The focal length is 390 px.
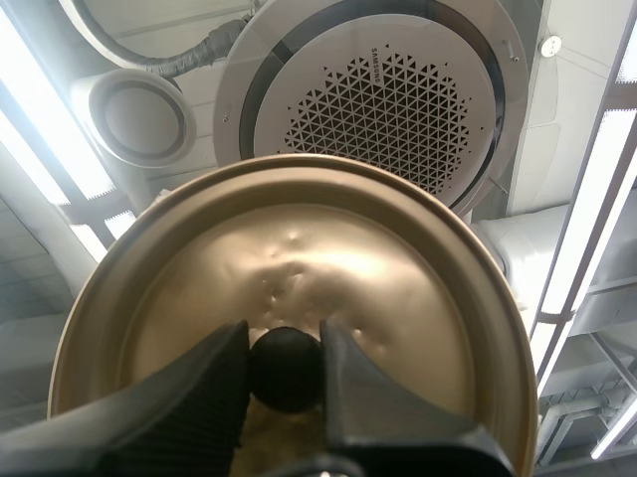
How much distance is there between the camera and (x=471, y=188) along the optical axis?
130.4 centimetres

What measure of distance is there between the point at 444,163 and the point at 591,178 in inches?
23.34

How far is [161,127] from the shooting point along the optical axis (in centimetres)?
114.2

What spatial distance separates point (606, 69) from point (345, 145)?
3.799ft

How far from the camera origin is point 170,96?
3.587 feet

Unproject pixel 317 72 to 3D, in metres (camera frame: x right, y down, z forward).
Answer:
(-0.022, -0.428, 0.996)

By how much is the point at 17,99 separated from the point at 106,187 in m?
0.320

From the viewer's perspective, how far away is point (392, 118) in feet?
3.585

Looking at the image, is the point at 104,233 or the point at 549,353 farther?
the point at 549,353

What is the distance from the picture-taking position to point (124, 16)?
160.9cm

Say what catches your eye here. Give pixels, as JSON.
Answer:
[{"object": "golden lid", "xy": [398, 288]}]

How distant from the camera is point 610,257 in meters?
1.765

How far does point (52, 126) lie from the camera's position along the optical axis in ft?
3.536

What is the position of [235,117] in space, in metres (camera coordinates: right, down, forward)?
(-0.245, -0.326, 1.049)

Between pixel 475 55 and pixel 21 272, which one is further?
pixel 21 272

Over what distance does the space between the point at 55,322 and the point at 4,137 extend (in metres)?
1.357

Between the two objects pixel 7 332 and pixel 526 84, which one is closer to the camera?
pixel 526 84

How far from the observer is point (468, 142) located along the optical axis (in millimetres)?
1178
